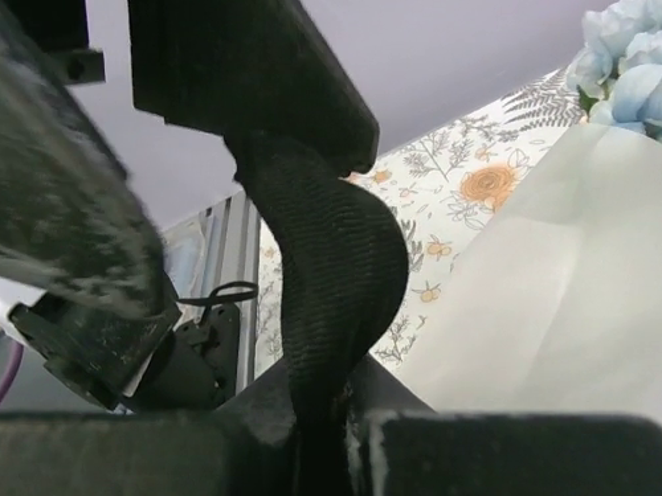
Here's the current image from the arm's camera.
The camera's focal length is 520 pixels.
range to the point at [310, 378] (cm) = 8.4
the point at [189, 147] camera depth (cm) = 61.0
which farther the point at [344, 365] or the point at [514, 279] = point at [514, 279]
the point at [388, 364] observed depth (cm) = 34.8
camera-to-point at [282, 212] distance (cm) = 9.6
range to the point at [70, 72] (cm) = 14.1
